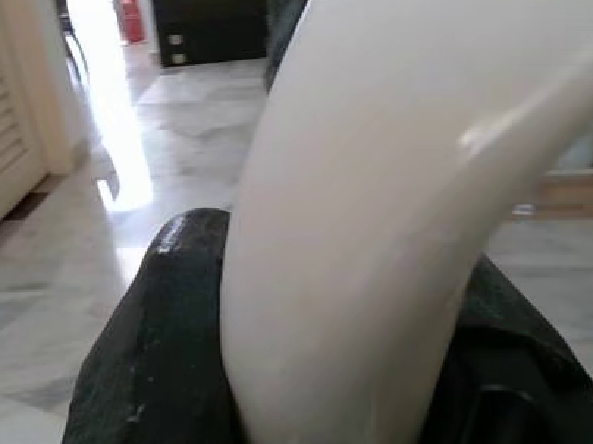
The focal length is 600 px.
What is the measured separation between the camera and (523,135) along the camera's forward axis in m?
0.07

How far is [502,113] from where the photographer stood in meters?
0.07

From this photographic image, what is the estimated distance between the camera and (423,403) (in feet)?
0.20

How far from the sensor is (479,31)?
0.06m

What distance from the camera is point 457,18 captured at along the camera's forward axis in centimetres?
6.5

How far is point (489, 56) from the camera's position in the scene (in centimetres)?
6.4

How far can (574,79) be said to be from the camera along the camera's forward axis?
0.204ft
